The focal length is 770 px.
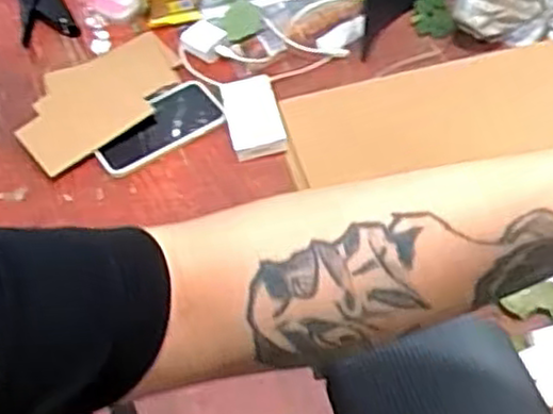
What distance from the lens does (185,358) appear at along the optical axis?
0.342m

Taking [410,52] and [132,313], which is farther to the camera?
[410,52]

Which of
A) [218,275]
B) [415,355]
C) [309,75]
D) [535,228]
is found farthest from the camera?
[309,75]

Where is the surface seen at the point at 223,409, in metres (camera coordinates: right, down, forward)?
(-0.048, 0.180, 0.687)

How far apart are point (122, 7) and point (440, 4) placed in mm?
434

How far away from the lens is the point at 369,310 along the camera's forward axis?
32.2 cm

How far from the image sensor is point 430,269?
1.011ft

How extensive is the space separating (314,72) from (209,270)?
650mm

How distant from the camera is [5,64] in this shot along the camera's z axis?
3.268 feet

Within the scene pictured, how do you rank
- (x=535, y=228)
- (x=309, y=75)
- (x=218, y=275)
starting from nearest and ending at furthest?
1. (x=535, y=228)
2. (x=218, y=275)
3. (x=309, y=75)

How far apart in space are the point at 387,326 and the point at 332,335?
0.023 metres

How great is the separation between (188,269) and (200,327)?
26 millimetres

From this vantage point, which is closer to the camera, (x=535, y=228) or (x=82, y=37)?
(x=535, y=228)

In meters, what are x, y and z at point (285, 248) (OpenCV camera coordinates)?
(0.004, 0.018, 0.326)

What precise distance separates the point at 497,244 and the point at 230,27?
74.9 centimetres

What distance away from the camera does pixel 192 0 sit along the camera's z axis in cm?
103.7

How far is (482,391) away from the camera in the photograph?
47.3cm

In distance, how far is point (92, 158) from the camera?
878 millimetres

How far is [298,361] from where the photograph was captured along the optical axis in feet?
1.147

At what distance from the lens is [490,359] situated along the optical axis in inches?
19.84

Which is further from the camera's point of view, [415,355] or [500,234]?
[415,355]

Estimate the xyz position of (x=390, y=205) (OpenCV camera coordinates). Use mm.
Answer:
(46, 0, 316)

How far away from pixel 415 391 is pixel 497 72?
568 mm
